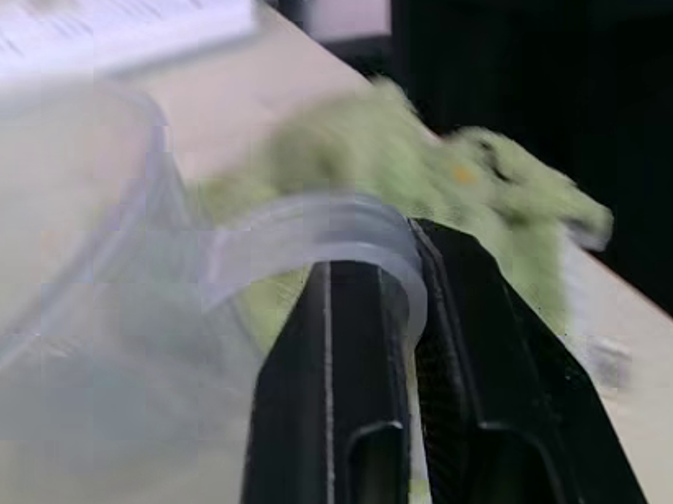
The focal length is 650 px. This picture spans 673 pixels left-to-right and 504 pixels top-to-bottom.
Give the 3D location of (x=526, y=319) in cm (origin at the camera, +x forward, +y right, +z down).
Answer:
(7.3, 2.1, 0.7)

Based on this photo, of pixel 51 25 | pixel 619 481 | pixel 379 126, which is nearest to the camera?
pixel 619 481

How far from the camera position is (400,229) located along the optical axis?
0.277ft

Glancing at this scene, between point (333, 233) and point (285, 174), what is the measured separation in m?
0.130

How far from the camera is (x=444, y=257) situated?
80 mm

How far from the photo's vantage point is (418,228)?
0.285 ft

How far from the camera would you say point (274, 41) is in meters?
0.409

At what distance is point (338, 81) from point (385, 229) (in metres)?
0.312

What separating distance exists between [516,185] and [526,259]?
0.086 ft

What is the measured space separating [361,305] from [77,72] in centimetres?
32.3

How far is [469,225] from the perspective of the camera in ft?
0.680

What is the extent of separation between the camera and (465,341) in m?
0.068

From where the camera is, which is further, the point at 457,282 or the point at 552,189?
the point at 552,189

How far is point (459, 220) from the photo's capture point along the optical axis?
206mm

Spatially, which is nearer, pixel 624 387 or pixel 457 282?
pixel 457 282

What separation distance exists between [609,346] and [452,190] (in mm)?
79

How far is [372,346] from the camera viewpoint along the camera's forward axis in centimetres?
6.7

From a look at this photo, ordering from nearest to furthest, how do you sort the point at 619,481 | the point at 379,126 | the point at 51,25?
the point at 619,481, the point at 379,126, the point at 51,25

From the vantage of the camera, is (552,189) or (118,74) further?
(118,74)

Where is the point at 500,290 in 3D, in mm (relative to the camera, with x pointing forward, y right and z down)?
(75, 18, 4)

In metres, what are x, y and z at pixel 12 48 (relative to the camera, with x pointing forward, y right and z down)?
(0.328, -0.175, -0.110)

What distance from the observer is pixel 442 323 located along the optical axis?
0.072 metres
